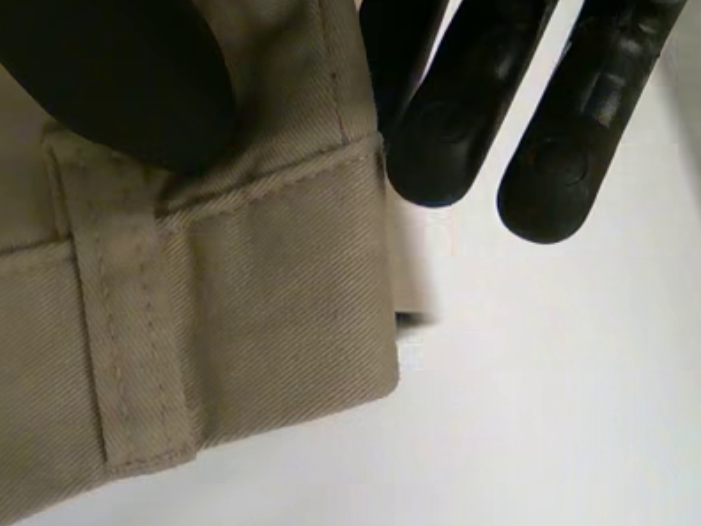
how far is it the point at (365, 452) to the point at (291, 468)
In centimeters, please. The distance is about 3.8 cm.
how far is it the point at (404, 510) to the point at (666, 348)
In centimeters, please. The distance is about 34.8 cm.
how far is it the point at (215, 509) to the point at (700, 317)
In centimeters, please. The distance is about 51.8 cm.
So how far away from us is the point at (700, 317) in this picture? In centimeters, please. Close to 60.2 cm.
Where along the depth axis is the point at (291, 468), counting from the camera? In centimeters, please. 23.4 cm or so.
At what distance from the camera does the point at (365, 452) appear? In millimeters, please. The camera is 262 mm from the point at (365, 452).
